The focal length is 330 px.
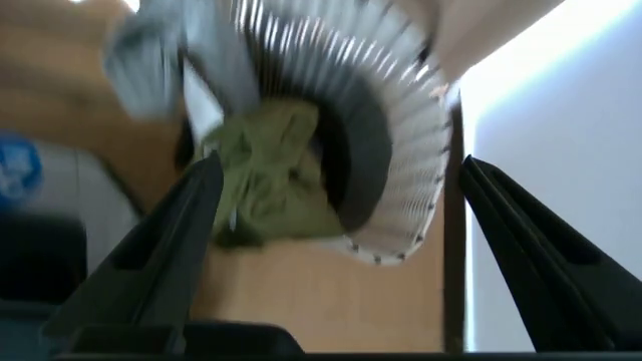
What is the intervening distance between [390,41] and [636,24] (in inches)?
18.05

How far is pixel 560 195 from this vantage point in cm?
65.7

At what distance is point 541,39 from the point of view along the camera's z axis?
74.3 centimetres

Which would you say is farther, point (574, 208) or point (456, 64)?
point (456, 64)

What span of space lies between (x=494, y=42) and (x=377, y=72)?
0.48 metres

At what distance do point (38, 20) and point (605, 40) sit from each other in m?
1.21

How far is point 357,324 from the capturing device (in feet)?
2.58

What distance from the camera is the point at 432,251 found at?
903 millimetres

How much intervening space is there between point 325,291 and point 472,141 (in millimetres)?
578

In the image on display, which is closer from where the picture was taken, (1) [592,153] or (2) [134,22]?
(2) [134,22]

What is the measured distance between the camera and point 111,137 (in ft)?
2.41

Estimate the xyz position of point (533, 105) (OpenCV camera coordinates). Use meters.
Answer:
(0.501, -0.174, 0.745)

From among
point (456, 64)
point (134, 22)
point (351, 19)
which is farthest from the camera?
point (456, 64)

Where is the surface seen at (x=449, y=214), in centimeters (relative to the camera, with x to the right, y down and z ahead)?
(38.3, 9.8, 93.8)

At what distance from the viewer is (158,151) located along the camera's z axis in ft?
2.49

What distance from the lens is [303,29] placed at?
610 mm

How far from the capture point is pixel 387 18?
49.8cm

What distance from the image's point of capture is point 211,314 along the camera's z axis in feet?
2.27

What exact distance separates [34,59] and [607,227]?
1.22m

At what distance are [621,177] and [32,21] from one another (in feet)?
4.11

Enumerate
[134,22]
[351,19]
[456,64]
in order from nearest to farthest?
1. [134,22]
2. [351,19]
3. [456,64]

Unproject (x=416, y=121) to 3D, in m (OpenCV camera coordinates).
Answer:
(0.159, -0.095, 0.523)

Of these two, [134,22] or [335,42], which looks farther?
[335,42]
